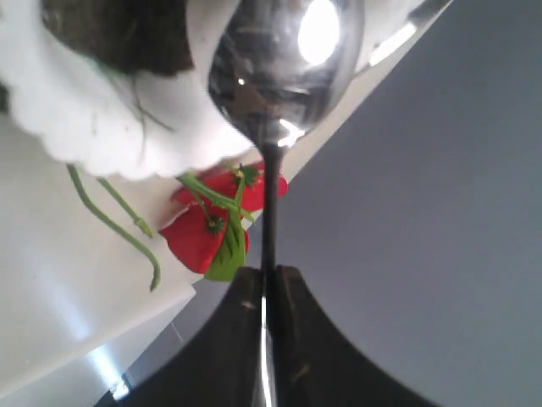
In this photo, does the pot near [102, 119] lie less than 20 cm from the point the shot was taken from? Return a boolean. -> True
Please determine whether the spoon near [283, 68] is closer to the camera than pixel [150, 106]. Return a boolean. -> True
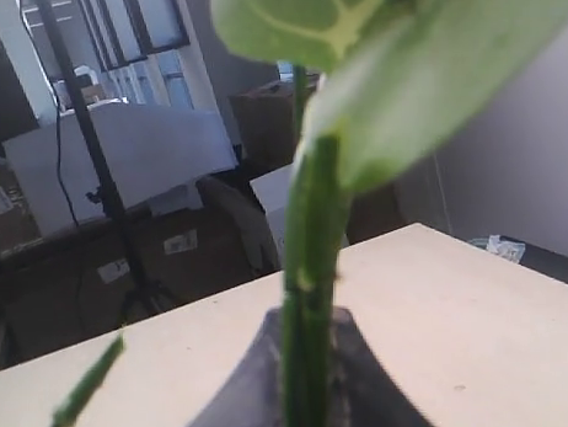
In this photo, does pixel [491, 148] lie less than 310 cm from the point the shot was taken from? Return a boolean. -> True
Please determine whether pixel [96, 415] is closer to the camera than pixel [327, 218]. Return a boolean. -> False
